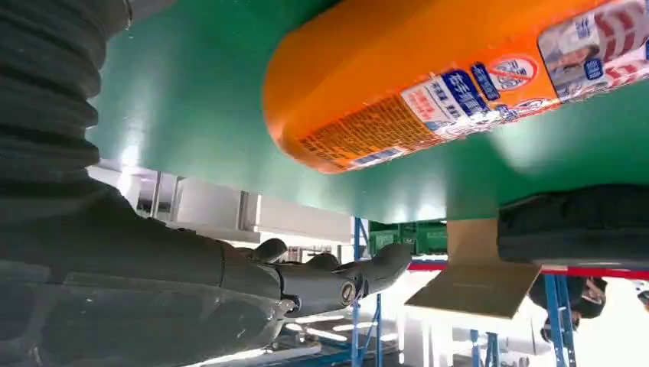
What distance separates the surface at (579, 228) from the camera, in cm? 46.5 cm
At what distance from the camera does the surface at (448, 316) appear, in cm? 65.0 cm
What's the distance from my viewpoint to the surface at (555, 204), in cm? 50.6 cm
